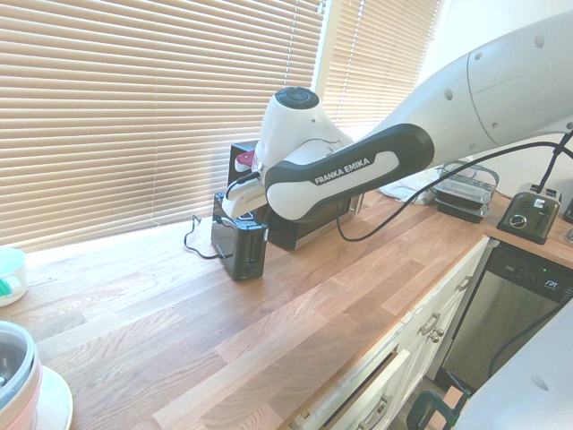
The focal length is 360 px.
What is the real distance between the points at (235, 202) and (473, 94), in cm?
41.6
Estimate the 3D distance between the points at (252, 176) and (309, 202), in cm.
18.4
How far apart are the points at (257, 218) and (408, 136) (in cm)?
45.7
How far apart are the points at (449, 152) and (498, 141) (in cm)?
4.9
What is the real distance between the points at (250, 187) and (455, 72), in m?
0.381
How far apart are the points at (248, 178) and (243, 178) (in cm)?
0.8
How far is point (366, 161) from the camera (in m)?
0.422
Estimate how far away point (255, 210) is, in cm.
77.3
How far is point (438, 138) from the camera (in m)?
0.389
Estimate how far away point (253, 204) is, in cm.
70.1
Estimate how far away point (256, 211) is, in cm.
77.4
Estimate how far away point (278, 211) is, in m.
0.531
